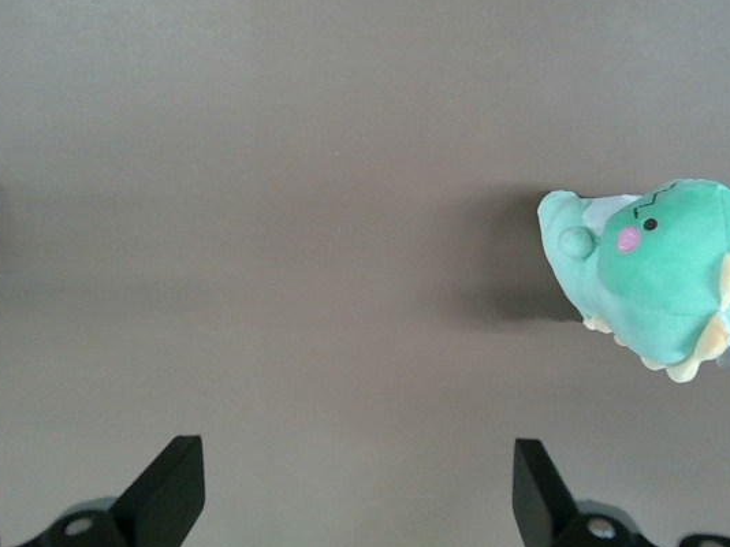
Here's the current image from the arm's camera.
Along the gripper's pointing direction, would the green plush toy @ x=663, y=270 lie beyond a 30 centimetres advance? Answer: no
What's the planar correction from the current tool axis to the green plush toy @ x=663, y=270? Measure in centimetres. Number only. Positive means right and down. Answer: 17.6, -3.4
